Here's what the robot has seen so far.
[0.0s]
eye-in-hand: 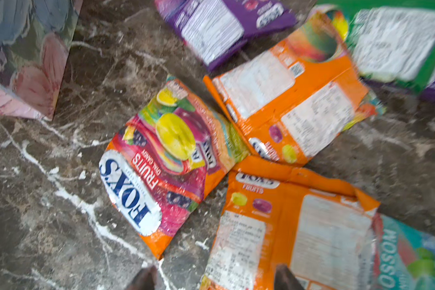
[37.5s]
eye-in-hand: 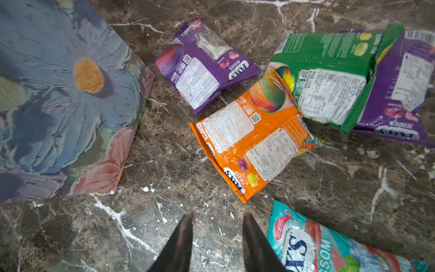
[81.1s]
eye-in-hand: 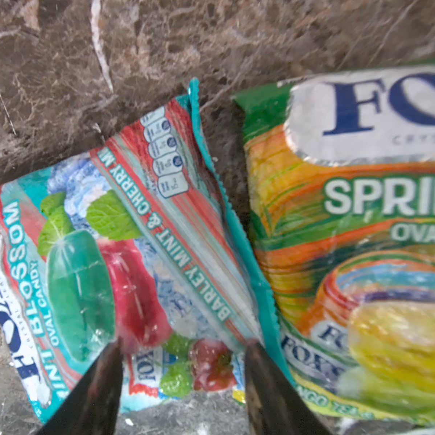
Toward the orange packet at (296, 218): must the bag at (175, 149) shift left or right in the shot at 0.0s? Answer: right
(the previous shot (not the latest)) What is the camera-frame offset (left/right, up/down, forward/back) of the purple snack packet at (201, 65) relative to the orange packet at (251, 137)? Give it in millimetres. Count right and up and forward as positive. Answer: [-72, 107, 36]
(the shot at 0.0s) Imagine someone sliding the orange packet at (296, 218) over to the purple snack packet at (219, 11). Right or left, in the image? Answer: left
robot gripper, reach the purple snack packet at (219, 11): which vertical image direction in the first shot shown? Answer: up
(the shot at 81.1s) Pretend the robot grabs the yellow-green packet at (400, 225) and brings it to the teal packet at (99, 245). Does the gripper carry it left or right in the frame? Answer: left
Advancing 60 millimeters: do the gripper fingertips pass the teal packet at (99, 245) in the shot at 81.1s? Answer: Yes.
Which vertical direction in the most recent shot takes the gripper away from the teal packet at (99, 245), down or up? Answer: down
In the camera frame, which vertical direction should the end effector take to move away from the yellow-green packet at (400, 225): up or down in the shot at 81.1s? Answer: down
